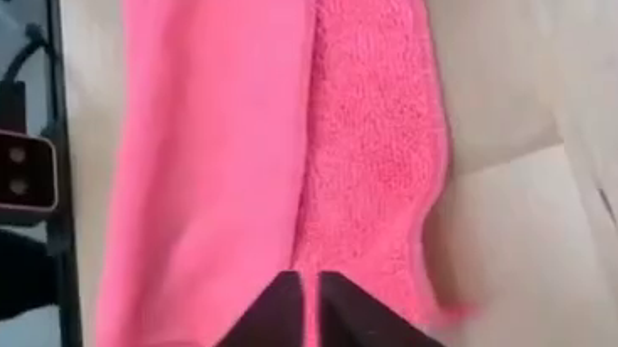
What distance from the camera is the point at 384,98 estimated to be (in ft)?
0.647

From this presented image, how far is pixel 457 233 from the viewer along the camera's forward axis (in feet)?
0.582

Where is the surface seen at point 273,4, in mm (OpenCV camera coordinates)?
(-15, -70, 229)

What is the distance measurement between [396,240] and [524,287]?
0.136ft

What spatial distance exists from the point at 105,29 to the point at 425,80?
200 mm

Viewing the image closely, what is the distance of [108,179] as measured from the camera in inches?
11.11

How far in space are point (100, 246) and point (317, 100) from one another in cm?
14.6

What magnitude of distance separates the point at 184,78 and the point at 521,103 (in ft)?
0.469

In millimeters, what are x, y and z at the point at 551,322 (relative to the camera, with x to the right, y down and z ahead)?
(68, 42, 158)

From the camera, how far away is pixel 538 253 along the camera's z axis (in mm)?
163

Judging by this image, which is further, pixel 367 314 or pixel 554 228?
pixel 554 228

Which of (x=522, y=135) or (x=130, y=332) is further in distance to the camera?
(x=130, y=332)

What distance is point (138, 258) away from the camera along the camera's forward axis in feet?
0.746

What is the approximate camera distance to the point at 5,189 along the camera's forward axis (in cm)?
26.6

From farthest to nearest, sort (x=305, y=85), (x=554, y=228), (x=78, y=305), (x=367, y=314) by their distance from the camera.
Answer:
1. (x=78, y=305)
2. (x=305, y=85)
3. (x=554, y=228)
4. (x=367, y=314)

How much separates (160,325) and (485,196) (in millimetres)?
141

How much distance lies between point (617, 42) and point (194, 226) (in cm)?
16.4

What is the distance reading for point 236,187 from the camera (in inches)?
8.82

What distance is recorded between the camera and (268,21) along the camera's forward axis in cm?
22.9

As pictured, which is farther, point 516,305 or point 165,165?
point 165,165

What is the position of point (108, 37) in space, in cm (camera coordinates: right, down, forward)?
(-11.4, -7.7, 30.2)

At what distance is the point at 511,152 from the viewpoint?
6.79 inches

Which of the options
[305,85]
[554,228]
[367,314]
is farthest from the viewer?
[305,85]
